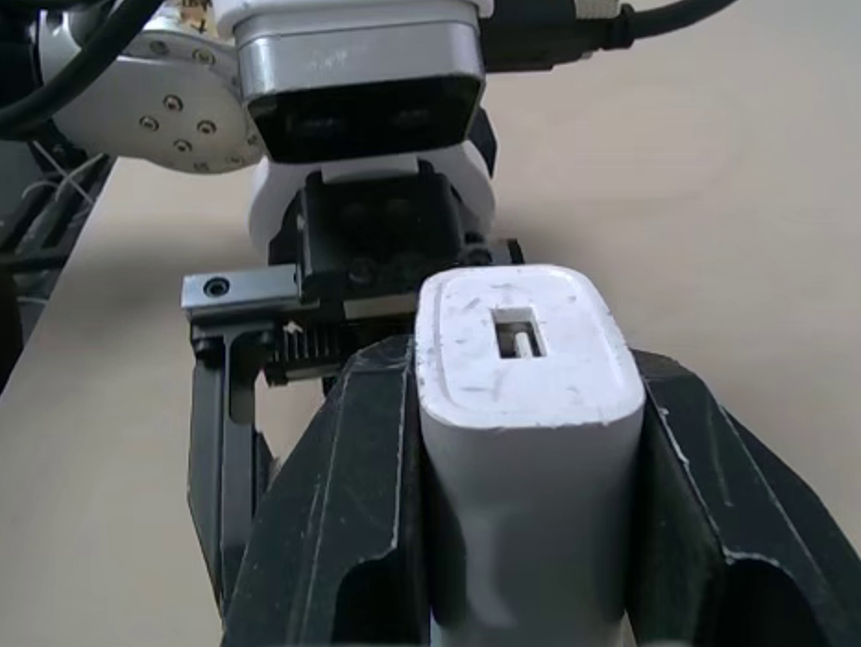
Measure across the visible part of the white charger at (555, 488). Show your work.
Actual size: about 1.8 cm
Opposite edges: (438, 488), (629, 488)
Apparent size = 629 - 438 = 191 px
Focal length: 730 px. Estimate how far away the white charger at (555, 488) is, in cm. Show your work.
Depth = focal length * actual size / apparent size = 730 * 1.8 / 191 = 6.9 cm
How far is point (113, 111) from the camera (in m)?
0.239
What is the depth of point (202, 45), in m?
0.219
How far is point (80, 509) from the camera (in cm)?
21.7
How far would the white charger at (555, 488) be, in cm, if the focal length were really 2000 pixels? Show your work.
Depth = focal length * actual size / apparent size = 2000 * 1.8 / 191 = 18.8 cm
